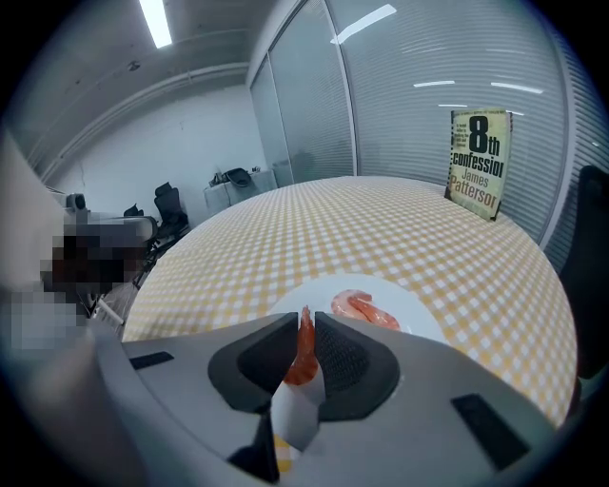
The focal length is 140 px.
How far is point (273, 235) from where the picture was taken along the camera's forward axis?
0.287 metres

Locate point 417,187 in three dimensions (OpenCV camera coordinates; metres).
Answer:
(0.402, -0.196, 0.423)

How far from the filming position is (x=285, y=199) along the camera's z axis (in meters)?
0.515

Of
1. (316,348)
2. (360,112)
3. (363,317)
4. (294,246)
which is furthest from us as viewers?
(360,112)

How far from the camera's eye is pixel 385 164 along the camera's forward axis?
71.0 centimetres

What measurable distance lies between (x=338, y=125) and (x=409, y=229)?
1.029 m

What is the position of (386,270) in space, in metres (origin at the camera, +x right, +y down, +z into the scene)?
(0.099, 0.034, 0.159)

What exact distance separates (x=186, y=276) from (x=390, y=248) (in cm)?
34.8

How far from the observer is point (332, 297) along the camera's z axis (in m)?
0.135

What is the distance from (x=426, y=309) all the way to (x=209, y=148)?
3165mm

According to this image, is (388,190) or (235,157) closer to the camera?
(388,190)

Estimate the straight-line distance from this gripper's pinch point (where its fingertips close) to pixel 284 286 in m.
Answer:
0.064

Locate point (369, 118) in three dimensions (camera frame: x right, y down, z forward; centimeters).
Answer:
(37.3, -72.3, 64.1)

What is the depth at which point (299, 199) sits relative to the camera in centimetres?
48.3

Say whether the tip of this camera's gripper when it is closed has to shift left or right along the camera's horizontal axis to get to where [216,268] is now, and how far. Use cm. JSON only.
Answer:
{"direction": "left", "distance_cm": 14.6}

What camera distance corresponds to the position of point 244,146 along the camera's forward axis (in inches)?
87.74

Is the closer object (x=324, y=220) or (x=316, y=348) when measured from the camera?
(x=316, y=348)

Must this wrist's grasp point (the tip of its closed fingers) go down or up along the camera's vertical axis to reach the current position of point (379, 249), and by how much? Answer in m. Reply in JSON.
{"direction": "up", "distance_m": 0.042}

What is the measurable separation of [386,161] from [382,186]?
393 millimetres

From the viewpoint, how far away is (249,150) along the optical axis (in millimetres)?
2293

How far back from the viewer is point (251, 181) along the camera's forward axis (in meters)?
2.110

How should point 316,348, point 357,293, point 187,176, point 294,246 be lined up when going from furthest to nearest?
point 187,176 → point 294,246 → point 357,293 → point 316,348

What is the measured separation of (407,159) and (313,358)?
34.96 inches

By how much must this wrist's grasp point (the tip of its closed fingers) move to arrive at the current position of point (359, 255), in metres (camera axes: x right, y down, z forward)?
(0.081, -0.035, 0.085)

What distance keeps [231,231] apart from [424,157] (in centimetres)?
86.7

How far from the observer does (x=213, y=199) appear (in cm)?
205.2

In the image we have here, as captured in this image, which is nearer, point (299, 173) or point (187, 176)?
point (299, 173)
